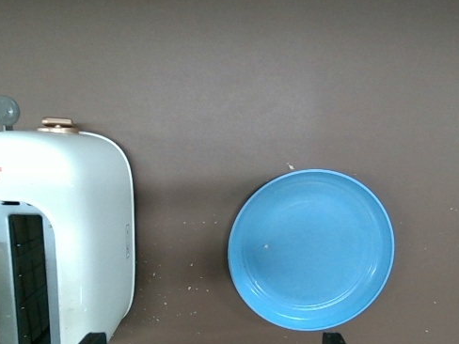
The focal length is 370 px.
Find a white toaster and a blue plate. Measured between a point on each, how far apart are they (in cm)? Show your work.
White toaster: at (51, 188), depth ≈ 26.7 cm
Blue plate: at (312, 244), depth ≈ 44.8 cm
Offset across the image ≈ 23.7 cm
Depth offset = 44.8 - 26.7 = 18.1 cm
Total distance = √(offset across the image² + depth offset²) = √(23.7² + 18.1²) = 29.8 cm
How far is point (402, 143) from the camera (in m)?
0.439
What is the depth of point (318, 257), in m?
0.451
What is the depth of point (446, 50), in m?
0.424
